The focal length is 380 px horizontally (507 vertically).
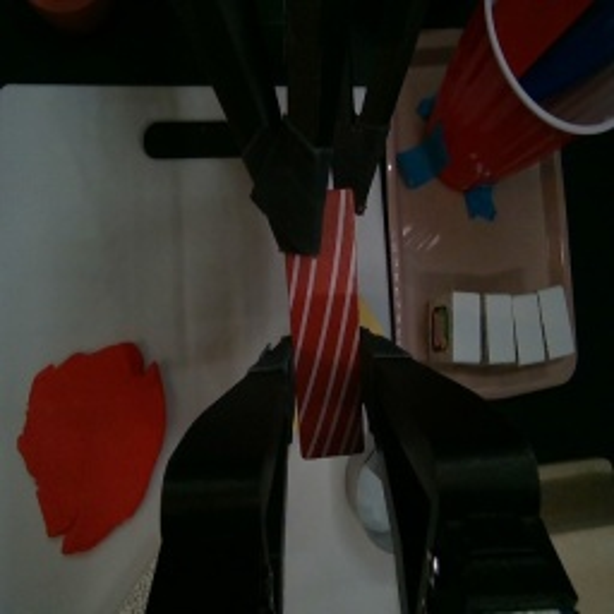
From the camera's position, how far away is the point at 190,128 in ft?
0.92

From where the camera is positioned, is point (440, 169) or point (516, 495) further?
point (440, 169)

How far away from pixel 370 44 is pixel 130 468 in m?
0.30

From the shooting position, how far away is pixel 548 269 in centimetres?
30.6

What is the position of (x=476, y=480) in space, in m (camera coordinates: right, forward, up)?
(0.032, 0.071, -0.025)

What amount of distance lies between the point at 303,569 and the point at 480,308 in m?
0.18

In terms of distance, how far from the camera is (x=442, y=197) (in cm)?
29.9

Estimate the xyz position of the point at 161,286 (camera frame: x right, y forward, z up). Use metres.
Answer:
(-0.104, 0.264, 0.010)

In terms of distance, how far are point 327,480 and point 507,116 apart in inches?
8.07

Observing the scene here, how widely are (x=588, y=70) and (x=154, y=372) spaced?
294 mm

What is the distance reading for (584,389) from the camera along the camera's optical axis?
0.30m

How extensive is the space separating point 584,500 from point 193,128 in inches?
13.25

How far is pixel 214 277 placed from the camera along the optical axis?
27.0cm

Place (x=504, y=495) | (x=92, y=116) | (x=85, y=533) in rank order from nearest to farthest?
(x=504, y=495) < (x=85, y=533) < (x=92, y=116)

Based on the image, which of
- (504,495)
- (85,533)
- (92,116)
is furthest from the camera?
(92,116)

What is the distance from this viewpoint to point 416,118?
30.0 cm

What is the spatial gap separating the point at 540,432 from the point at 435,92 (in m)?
0.22

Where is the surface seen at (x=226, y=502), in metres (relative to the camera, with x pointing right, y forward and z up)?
(-0.015, 0.070, -0.028)

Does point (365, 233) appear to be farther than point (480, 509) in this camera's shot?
Yes

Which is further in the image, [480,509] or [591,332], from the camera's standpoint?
[591,332]

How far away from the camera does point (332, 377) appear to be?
0.12 metres

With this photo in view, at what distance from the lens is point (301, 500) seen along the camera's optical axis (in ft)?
0.86

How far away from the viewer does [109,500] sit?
0.778 feet
